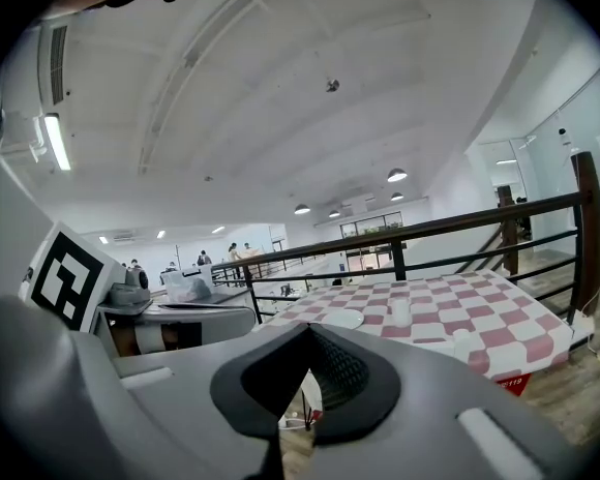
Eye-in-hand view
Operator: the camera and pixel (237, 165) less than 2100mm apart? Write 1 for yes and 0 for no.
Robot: 0
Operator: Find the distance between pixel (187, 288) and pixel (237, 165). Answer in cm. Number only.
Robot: 350.0
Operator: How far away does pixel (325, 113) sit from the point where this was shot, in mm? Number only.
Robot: 2638
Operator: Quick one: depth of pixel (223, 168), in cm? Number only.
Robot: 369.1
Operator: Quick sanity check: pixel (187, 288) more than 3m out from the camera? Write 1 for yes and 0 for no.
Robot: 0
